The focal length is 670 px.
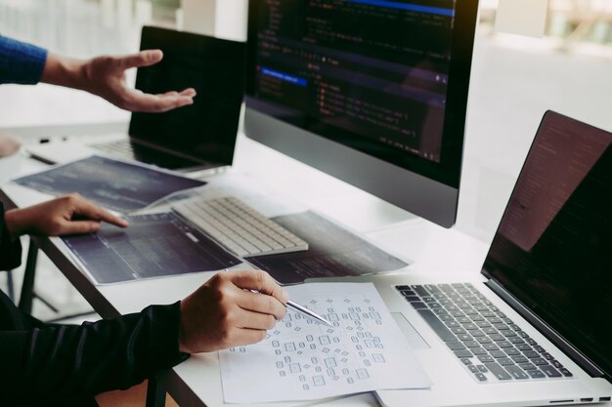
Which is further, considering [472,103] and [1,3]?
[1,3]

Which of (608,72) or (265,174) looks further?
(265,174)

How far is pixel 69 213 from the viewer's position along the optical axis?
4.12 ft

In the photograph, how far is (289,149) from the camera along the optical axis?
1.54 m

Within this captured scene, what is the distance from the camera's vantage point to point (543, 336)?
933 millimetres

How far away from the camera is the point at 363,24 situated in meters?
1.28

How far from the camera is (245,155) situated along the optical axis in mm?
1904

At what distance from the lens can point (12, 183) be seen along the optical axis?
4.94ft

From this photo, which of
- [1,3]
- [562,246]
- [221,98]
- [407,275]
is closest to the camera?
[562,246]

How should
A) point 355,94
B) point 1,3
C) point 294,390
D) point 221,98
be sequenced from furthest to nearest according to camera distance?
point 1,3 > point 221,98 > point 355,94 > point 294,390

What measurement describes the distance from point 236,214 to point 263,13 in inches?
20.6

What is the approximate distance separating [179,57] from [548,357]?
1.29 m

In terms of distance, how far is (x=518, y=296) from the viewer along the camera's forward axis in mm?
999

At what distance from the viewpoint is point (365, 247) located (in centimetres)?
125

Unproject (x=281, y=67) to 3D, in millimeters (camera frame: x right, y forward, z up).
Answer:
(-57, 1537, 310)

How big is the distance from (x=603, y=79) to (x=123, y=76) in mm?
972

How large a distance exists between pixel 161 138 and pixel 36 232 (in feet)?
2.22

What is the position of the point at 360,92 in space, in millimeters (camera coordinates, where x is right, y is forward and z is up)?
(106, 1314, 218)

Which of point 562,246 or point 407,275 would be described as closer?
point 562,246

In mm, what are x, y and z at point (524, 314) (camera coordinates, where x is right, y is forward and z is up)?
(318, 980, -162)

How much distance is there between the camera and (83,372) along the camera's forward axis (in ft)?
2.77

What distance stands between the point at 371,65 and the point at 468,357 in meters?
0.62

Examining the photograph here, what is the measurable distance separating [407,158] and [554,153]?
1.00ft
